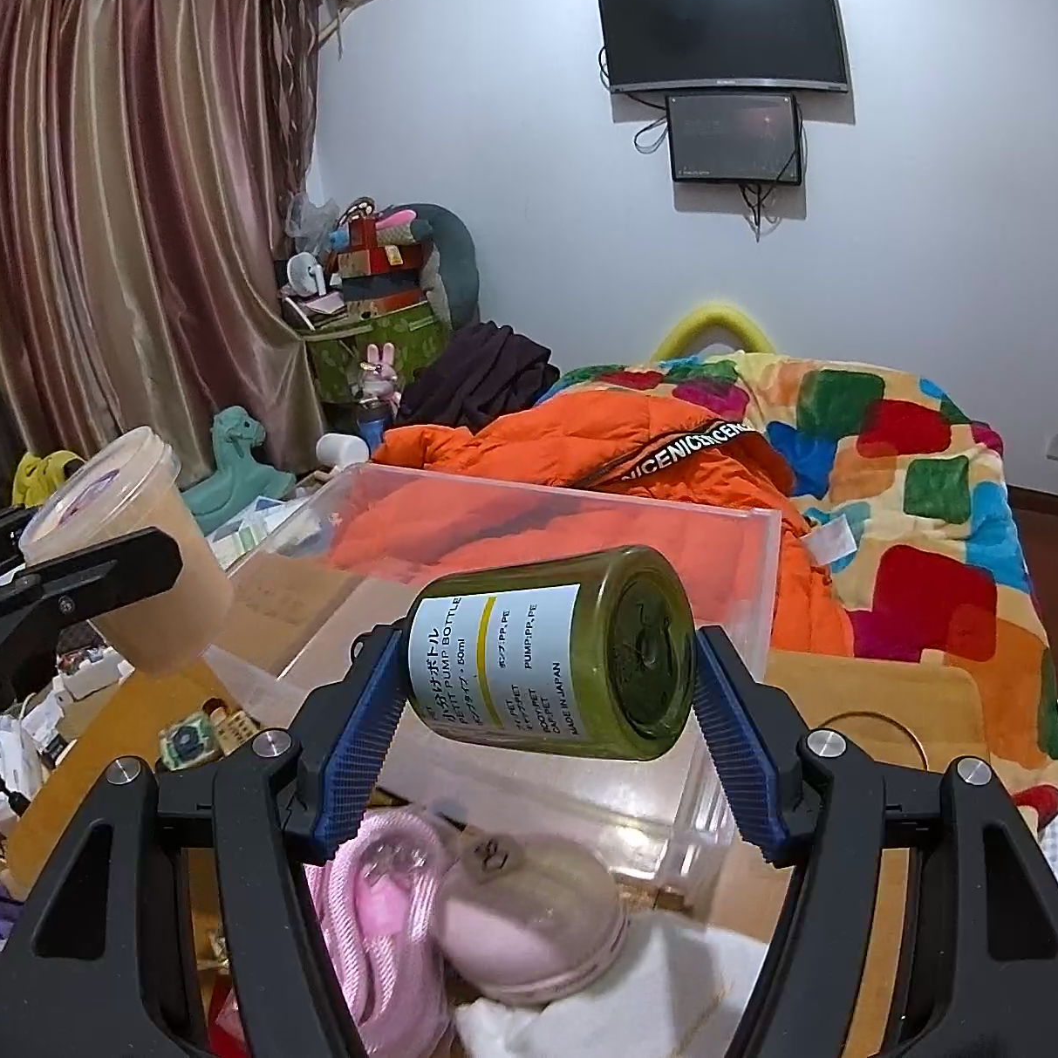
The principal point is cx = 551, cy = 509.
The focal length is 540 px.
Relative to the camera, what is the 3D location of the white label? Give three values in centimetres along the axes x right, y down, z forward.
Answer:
(0.2, 2.5, 8.6)
